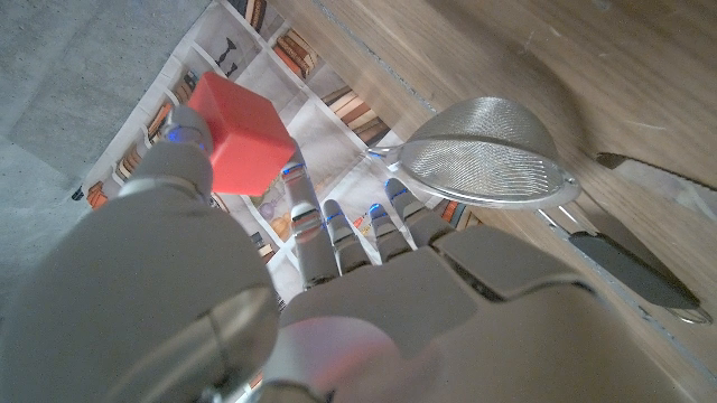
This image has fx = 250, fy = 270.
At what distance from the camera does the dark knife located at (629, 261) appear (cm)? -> 18.9 centimeters
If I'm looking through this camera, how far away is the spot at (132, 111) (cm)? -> 81.1 centimeters
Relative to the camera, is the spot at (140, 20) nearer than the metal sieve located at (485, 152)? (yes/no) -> No
